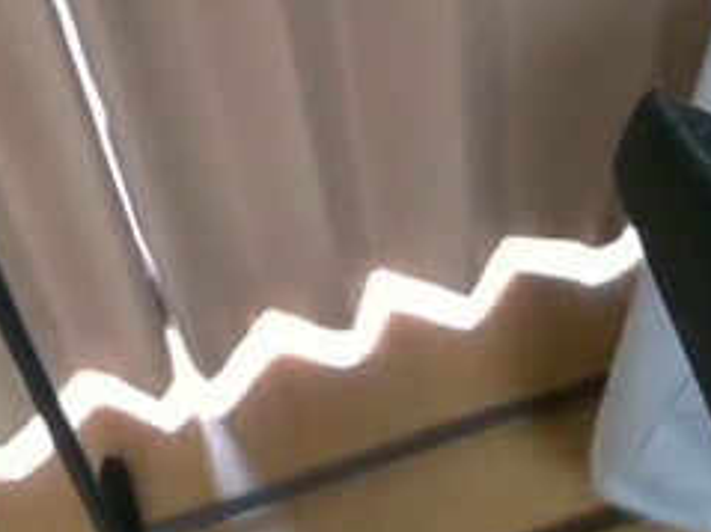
What's the 3D distance pixel (352, 239) to pixel (441, 248)?
[A] 7.8 cm
[B] 12.1 cm
-> B
What's the 3D distance pixel (703, 277) to pixel (19, 99)?
[A] 56.1 cm
[B] 81.8 cm
-> B
What's the 3D distance pixel (379, 179) to pixel (447, 420)?
[A] 29.7 cm
[B] 55.4 cm
[C] 15.9 cm
[D] 8.5 cm
-> A
distance from camera to pixel (352, 239)?
[A] 113.6 cm
[B] 178.6 cm
[C] 45.9 cm
[D] 72.2 cm
-> A
Report the depth value at pixel (343, 233).
[A] 59.9 cm
[B] 112.2 cm
[C] 210.1 cm
-> B
I wonder if pixel (379, 179) is further away from the camera than pixel (19, 99).
[A] No
[B] Yes
-> B
Pixel (441, 248): more than 200 cm from the lens or not?
[A] No
[B] Yes
-> A
